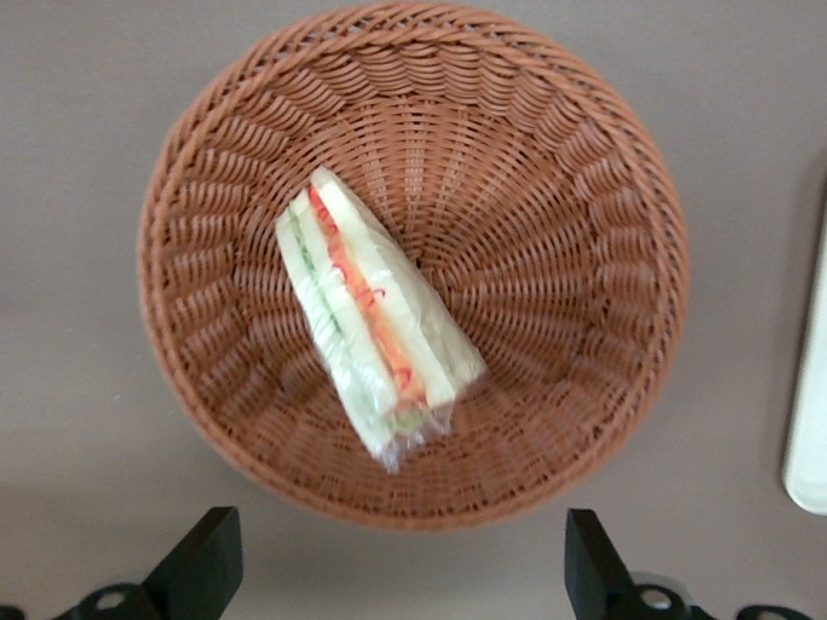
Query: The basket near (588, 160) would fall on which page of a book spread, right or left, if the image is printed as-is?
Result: right
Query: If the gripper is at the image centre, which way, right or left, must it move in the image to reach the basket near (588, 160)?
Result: right
